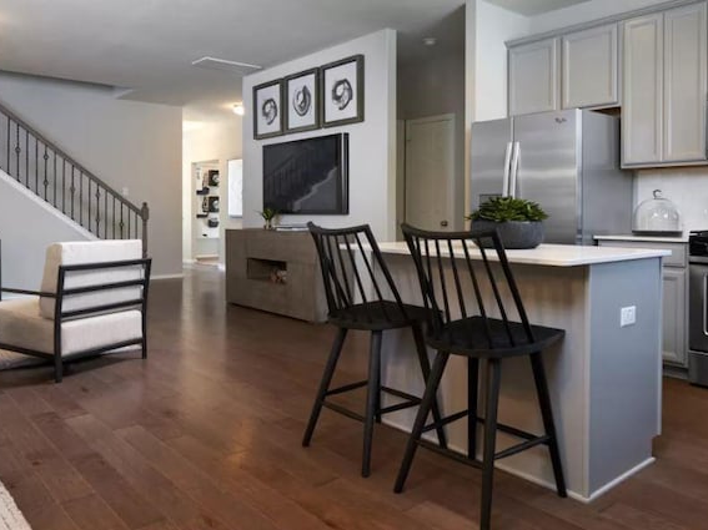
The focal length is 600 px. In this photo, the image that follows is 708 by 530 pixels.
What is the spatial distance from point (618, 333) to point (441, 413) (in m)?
0.82

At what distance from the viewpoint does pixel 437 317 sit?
7.19ft

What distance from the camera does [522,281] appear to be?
2.39m

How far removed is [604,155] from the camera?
430 cm

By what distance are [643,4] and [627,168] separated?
1149 millimetres

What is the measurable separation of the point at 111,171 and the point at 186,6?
4662 millimetres

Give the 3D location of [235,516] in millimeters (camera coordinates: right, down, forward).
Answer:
(-403, 855, 2035)

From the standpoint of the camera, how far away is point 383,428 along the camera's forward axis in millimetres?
2912

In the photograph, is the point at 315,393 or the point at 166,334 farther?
the point at 166,334

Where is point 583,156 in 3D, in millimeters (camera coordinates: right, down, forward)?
(1563, -739, 4133)

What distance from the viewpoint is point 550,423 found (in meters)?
2.20

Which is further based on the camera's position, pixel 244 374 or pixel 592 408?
pixel 244 374

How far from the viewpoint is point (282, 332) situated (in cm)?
526

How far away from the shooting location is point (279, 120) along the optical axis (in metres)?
6.89

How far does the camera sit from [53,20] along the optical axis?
5.48 m

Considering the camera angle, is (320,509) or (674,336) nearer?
(320,509)

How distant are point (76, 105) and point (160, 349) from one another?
572 cm

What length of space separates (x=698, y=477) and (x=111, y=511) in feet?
7.31

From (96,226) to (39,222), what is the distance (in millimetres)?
1568

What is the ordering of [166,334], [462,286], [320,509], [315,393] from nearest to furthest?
[320,509], [462,286], [315,393], [166,334]

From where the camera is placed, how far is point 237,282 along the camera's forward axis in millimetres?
6675

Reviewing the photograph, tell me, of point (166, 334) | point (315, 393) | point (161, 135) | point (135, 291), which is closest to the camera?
point (315, 393)

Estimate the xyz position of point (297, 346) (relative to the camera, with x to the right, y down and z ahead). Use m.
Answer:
(-0.44, 0.63, 4.70)
